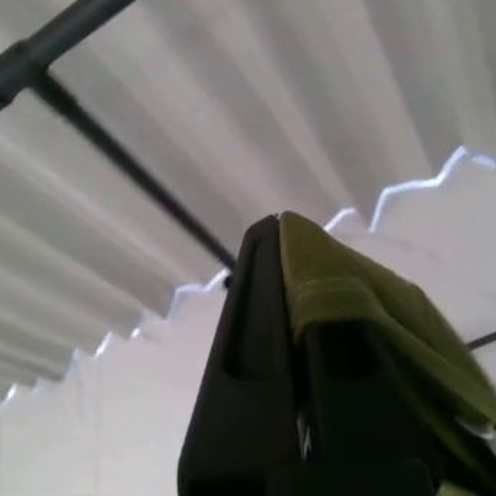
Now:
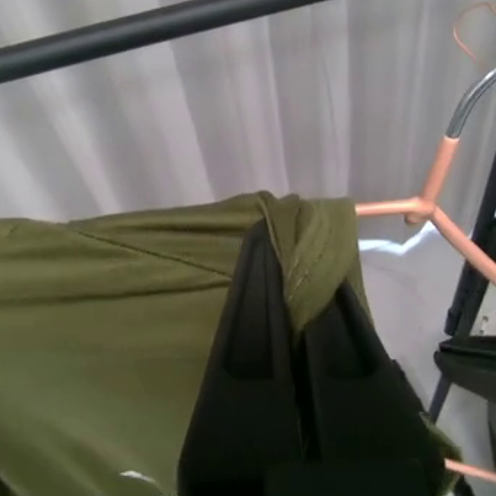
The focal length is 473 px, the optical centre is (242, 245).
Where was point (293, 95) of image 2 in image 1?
out of view
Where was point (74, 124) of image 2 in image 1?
[236, 31]
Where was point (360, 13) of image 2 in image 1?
out of view
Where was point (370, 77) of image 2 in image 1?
out of view
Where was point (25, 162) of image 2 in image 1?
[197, 85]
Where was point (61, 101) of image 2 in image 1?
[220, 9]
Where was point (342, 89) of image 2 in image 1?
out of view
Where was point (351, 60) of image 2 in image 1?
out of view
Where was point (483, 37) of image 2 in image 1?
out of view
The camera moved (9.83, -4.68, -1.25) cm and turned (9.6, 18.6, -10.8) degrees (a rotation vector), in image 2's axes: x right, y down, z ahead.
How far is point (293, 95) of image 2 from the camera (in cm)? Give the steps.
Same point in image 1: out of view, so can't triangulate
Depth by eye ≈ 114.3 cm
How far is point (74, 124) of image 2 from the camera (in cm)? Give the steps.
Same point in image 1: (236, 31)
Lens distortion: small
Corrected for the turn = (236, 31) rotated by (-9.6, -18.6, 10.8) degrees = (116, 102)
Shift in x = 116 - 74 = 42 px
Pixels from centre = 116 - 242 = -126 px
Depth = (focal length * move right - pixels from centre * move ahead) / shift = (473 * 9.83 - (-126) * (-1.25)) / 42 = (4649.59 - 157.5) / 42 = 4492.09 / 42 = 107.0 cm
